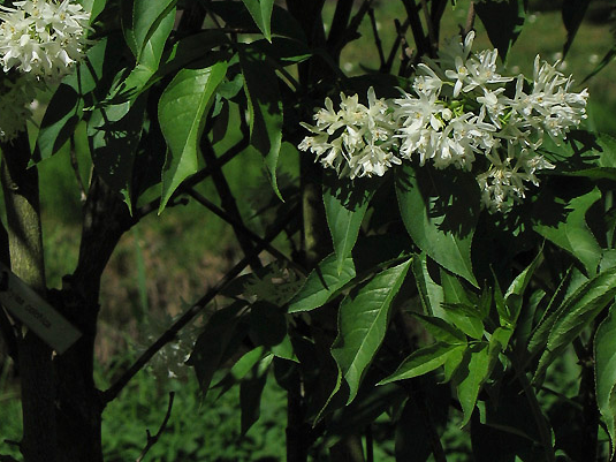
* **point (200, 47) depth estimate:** 33.5 in
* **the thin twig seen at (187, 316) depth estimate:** 41.9 in
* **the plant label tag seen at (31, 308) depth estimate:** 39.7 in
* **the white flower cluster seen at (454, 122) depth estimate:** 31.4 in
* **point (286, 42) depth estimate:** 34.5 in
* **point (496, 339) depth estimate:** 33.0 in
